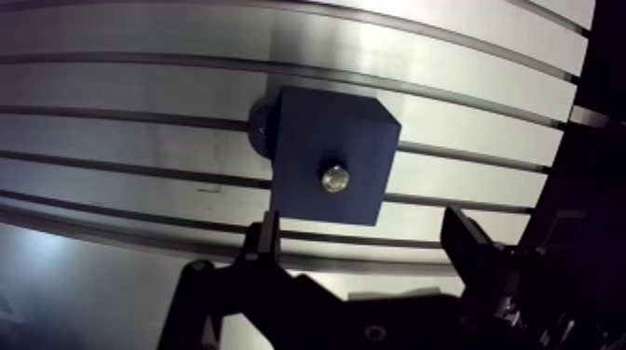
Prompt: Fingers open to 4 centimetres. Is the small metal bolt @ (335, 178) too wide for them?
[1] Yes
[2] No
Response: 2

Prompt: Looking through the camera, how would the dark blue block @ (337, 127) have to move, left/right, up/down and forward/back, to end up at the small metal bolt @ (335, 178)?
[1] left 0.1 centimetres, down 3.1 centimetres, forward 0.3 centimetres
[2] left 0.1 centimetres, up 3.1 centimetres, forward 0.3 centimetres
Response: 1

